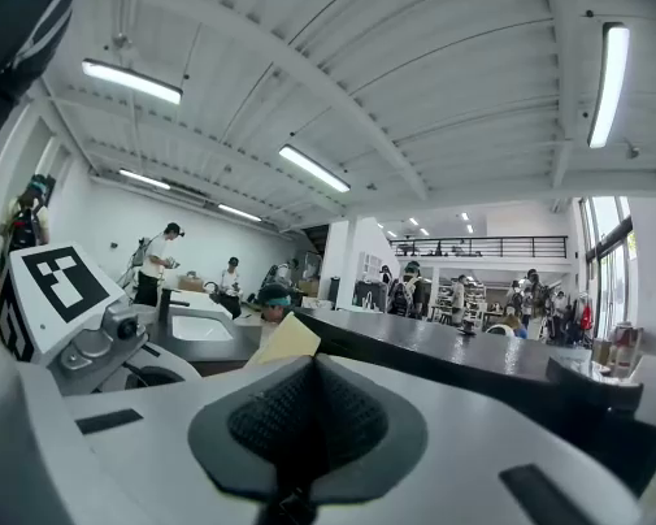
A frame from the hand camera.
Of the spot at pixel (281, 238) and the spot at pixel (207, 183), the one farther from the camera is the spot at pixel (281, 238).
Along the camera's viewing axis, the spot at pixel (198, 94) is 1.7 m out.
From where the picture was taken, the spot at pixel (255, 76) is about 1.5 m away.
Between the spot at pixel (191, 229) and the spot at pixel (287, 182), the nearer to the camera turns out to be the spot at pixel (287, 182).
The spot at pixel (207, 183) lies at a distance from the spot at pixel (191, 229) of about 1.4 m.
Between the spot at pixel (287, 182) and the spot at pixel (198, 94), the distance is 2.3 m.
The spot at pixel (176, 276) has a depth from the camera of 4.5 m.
